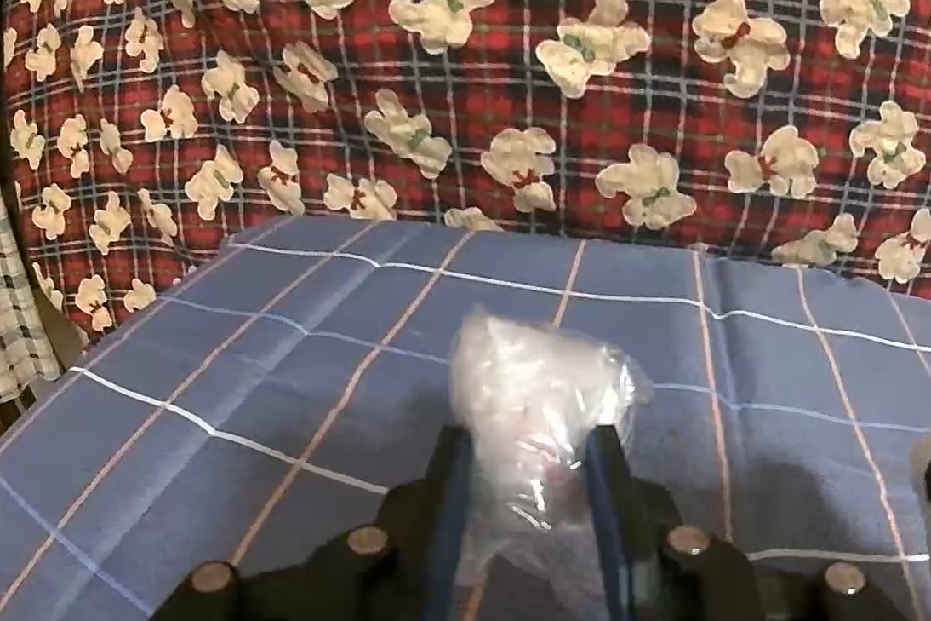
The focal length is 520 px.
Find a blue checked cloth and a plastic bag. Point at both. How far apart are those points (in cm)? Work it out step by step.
Blue checked cloth: pixel (247, 421), depth ≈ 22.0 cm
Plastic bag: pixel (531, 390), depth ≈ 12.1 cm
Difference in the image plane ≈ 14.0 cm
Depth difference = 22.0 - 12.1 = 9.9 cm
Distance = √(difference in the image plane² + depth difference²) = √(14.0² + 9.9²) = 17.1 cm
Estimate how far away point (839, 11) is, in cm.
27.0
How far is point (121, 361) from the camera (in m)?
0.244
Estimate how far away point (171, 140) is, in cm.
44.0
